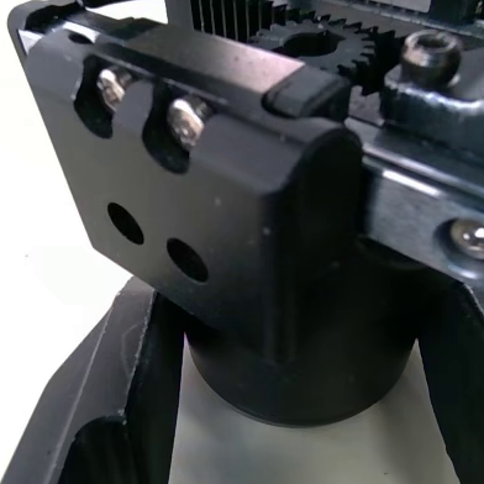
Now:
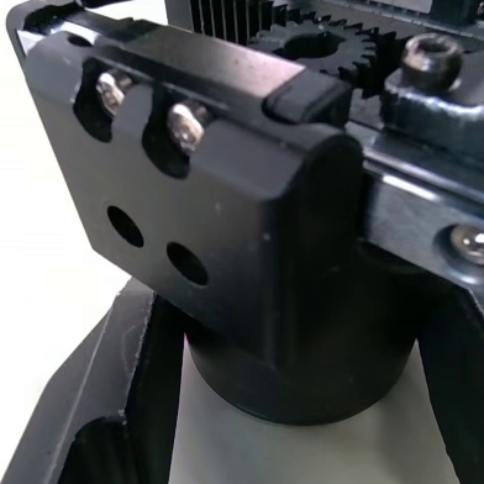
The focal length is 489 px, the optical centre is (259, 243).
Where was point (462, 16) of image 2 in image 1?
[460, 15]
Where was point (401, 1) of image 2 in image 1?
[400, 1]
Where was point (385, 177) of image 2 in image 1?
[385, 172]
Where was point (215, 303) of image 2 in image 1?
[219, 297]
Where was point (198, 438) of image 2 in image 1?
[198, 438]
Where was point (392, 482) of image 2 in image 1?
[392, 482]
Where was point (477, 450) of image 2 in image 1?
on the gripper
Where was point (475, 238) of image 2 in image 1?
[475, 233]
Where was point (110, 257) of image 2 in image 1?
[110, 255]
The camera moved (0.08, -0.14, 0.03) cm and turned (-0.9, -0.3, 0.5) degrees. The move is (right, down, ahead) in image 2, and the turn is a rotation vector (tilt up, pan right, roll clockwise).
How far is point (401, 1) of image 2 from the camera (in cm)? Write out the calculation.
In image 1: (400, 1)
Lens distortion: small
With the camera's turn undone = (400, 1) rotated by (0.9, 0.3, -0.5) degrees = (402, -10)
Parallax in y = -10 - 1 = -11 px
Pixels from centre = -10 - 243 = -253 px
Depth = (focal length * move down - pixels from centre * move ahead) / parallax = (489 * (-0.14) - (-253) * 0.03) / (-11) = (-68.46 - (-7.59)) / (-11) = -60.87 / (-11) = 5.5 cm
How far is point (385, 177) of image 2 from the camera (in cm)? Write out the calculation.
In image 1: (385, 172)
Lens distortion: small
With the camera's turn undone = (385, 172) rotated by (0.9, 0.3, -0.5) degrees = (387, 163)
Parallax in y = 163 - 177 = -14 px
Pixels from centre = 163 - 243 = -80 px
Depth = (focal length * move down - pixels from centre * move ahead) / parallax = (489 * (-0.14) - (-80) * 0.03) / (-14) = (-68.46 - (-2.4)) / (-14) = -66.06 / (-14) = 4.7 cm
